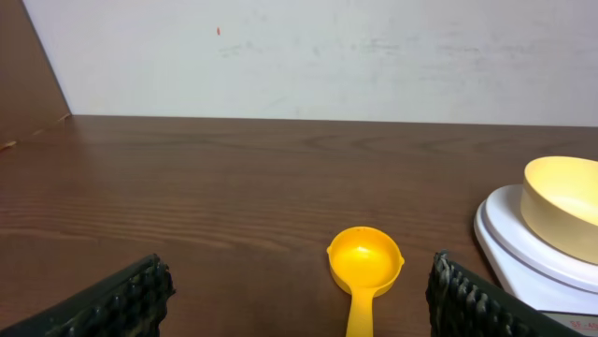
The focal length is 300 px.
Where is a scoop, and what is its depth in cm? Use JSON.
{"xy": [366, 260], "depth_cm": 29.5}
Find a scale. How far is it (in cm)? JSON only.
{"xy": [548, 279], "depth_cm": 25.8}
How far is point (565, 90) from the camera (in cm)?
55.3
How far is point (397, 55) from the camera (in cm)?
54.2
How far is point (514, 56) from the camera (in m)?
0.530
